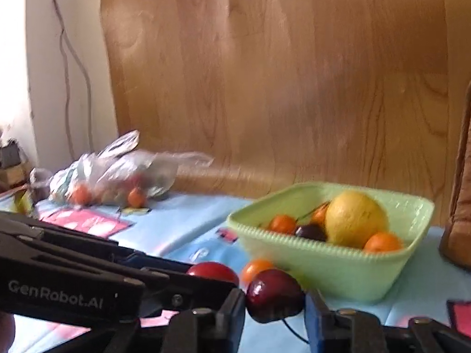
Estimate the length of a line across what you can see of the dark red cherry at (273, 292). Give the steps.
Real size ≈ 2.2 cm
Edge pixels: (267, 270), (281, 319)
Size in pixels = √((281 - 267)² + (319 - 270)²) = 51 px
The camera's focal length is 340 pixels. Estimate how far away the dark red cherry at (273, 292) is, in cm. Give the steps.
Depth = focal length × real size / size in pixels = 340 × 2.2 / 51 = 14.7 cm
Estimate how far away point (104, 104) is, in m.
0.706
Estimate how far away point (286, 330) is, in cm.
24.0
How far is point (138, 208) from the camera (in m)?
0.513
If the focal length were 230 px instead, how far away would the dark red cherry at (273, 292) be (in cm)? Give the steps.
Depth = focal length × real size / size in pixels = 230 × 2.2 / 51 = 9.9 cm
